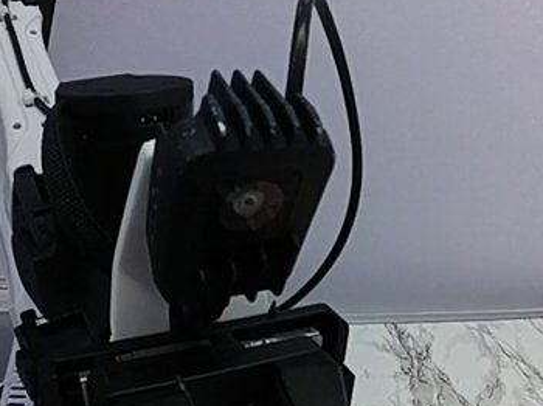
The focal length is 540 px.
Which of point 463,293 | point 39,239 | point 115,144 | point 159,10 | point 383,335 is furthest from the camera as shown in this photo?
point 463,293

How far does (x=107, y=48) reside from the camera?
0.52 metres

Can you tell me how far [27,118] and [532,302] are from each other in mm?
821

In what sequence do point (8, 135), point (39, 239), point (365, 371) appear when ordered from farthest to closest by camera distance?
point (365, 371), point (8, 135), point (39, 239)

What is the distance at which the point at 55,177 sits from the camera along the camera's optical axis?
200 millimetres

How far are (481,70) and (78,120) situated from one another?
1.778 ft

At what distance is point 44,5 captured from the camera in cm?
37.6

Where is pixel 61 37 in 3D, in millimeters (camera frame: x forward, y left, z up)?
(508, 218, 171)

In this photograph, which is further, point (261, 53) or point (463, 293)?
point (463, 293)

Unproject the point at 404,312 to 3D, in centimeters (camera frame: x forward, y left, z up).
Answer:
(77.3, -19.8, -16.4)

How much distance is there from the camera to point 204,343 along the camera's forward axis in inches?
6.11

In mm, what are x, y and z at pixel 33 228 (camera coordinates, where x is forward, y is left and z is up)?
(253, 121, -11)

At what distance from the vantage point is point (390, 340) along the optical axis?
655 mm

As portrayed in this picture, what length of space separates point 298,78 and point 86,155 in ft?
0.32

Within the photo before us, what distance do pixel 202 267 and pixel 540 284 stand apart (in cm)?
83.9

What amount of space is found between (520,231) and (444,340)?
0.699ft

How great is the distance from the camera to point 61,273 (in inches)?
9.71

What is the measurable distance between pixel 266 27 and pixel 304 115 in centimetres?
46.3

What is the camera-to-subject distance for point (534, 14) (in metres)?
0.57

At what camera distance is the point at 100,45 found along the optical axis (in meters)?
0.52

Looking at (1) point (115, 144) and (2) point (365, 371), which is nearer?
(1) point (115, 144)

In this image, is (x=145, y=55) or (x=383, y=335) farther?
(x=383, y=335)

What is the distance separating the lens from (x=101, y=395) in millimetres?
127
